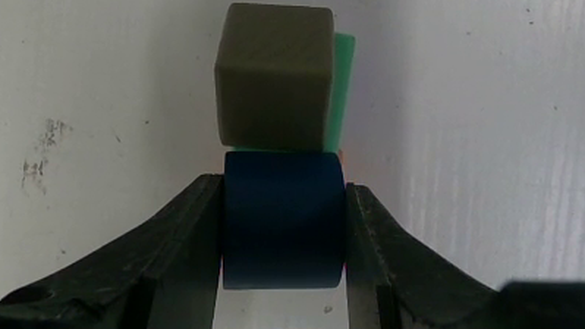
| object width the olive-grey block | 2.9 cm |
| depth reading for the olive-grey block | 14.2 cm |
